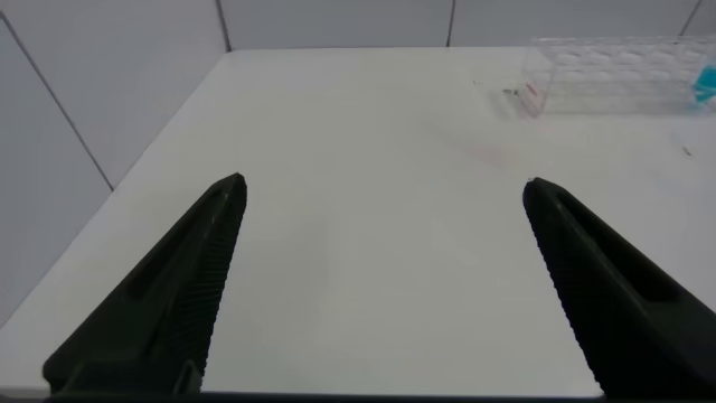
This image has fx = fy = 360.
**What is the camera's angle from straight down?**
About 46°

